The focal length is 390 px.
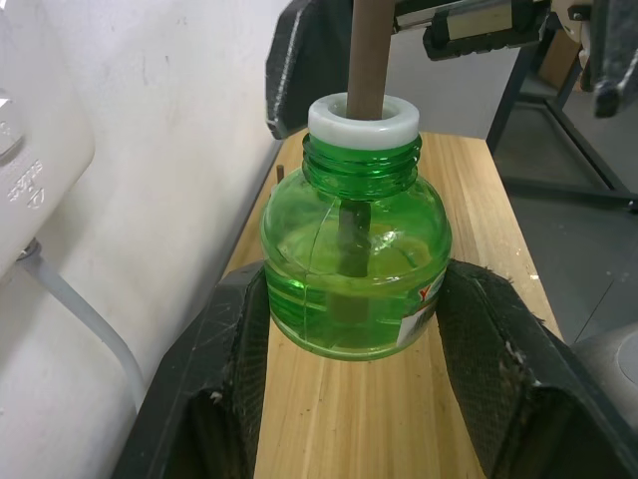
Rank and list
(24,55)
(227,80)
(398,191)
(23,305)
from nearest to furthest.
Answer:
(398,191) < (24,55) < (23,305) < (227,80)

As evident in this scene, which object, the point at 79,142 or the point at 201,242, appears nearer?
the point at 79,142

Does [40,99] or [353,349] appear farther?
[40,99]

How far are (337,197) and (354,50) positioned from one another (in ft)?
0.09

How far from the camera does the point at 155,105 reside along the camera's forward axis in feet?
0.84

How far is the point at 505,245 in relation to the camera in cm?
38.9

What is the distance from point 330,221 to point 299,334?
2.9cm

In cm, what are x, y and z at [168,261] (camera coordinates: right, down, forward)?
(-11.3, 2.1, 30.1)

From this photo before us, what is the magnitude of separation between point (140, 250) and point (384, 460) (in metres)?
0.20

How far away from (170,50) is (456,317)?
0.864 ft

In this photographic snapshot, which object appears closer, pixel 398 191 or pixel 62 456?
pixel 398 191

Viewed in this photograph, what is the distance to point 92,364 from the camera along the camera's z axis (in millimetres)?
222

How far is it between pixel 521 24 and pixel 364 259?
10.2cm

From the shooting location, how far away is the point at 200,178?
1.117 ft

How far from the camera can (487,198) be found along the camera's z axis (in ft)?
1.47

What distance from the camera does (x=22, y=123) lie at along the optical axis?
4.59 inches

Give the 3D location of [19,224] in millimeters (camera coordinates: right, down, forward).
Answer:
(-90, -3, 119)

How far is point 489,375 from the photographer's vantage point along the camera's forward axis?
0.07m

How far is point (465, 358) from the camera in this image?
3.08 inches

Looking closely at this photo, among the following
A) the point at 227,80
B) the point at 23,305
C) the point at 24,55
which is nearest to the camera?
the point at 24,55

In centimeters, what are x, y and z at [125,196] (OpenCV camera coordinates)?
(-11.6, -2.4, 23.9)

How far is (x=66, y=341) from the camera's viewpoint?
201 mm

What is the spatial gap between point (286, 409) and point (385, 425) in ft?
0.21
